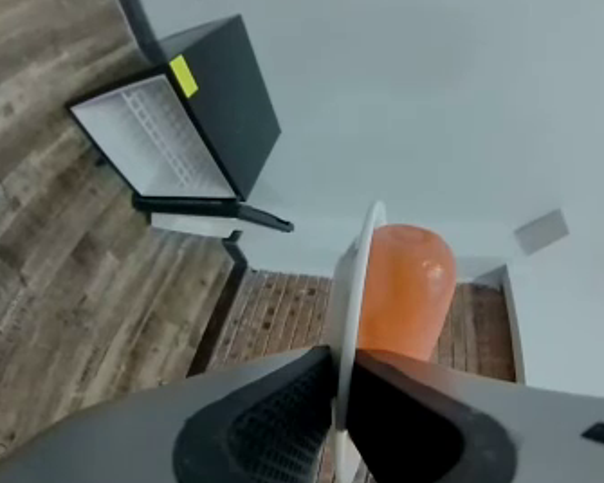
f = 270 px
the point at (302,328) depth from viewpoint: 1283 millimeters
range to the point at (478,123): 720 millimeters
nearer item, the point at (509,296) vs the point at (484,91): The point at (484,91)
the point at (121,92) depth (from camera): 535 millimeters
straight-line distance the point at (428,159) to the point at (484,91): 311 millimeters
